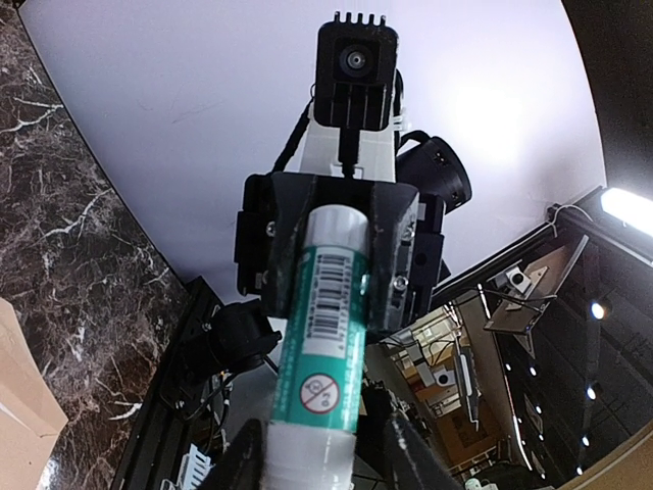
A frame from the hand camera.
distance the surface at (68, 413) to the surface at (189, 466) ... 172 mm
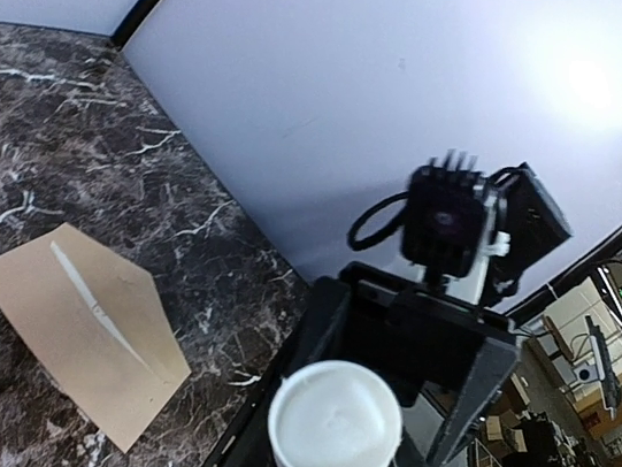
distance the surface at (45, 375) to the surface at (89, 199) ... 240 mm
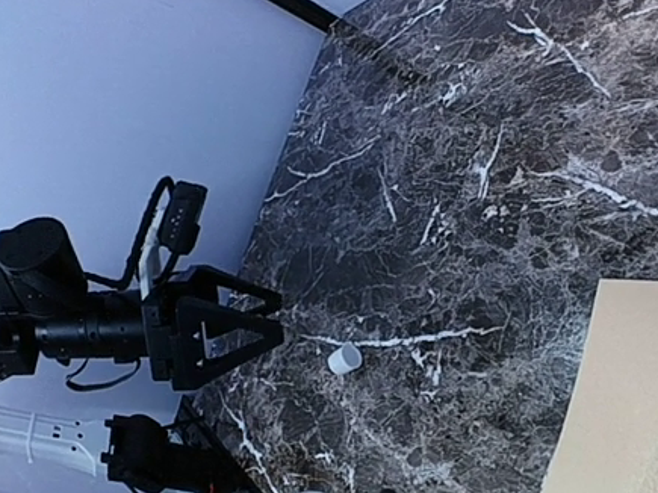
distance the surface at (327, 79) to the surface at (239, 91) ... 163 mm
